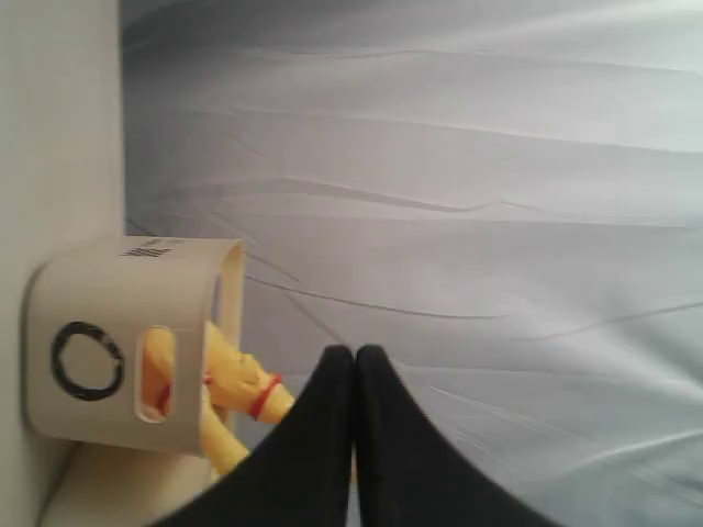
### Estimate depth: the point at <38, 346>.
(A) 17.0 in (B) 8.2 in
A

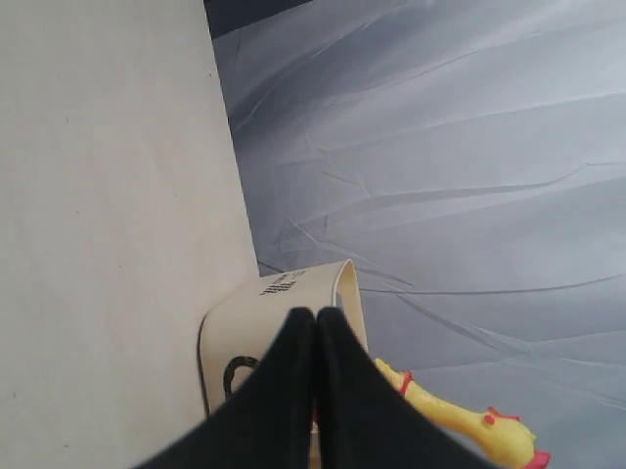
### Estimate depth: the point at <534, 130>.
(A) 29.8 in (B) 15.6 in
A

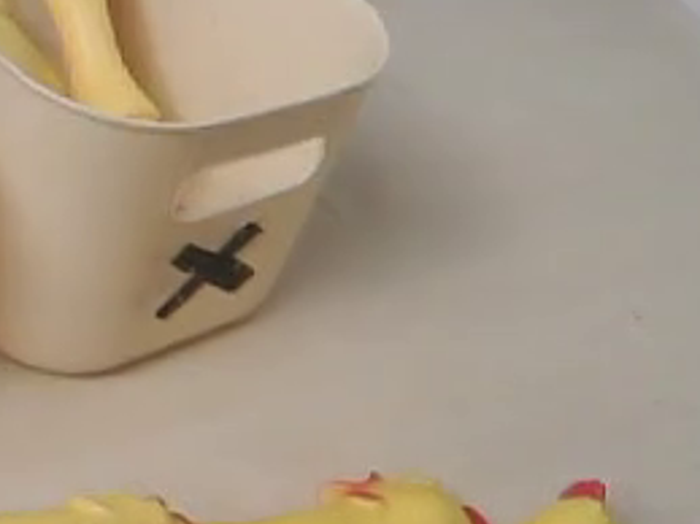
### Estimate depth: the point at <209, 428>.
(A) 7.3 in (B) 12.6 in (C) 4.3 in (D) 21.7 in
D

